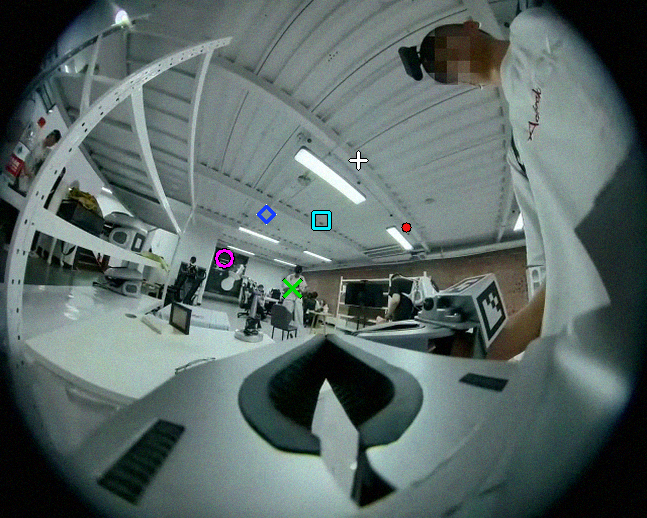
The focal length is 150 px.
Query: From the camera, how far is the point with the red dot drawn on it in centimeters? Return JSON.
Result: {"result_cm": 333}
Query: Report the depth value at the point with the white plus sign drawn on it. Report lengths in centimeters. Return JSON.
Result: {"result_cm": 178}
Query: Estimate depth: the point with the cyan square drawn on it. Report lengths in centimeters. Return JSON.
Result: {"result_cm": 371}
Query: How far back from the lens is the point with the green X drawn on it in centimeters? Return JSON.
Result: {"result_cm": 308}
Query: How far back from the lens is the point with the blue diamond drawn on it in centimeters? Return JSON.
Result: {"result_cm": 376}
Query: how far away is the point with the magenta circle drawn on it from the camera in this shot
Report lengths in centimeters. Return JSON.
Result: {"result_cm": 462}
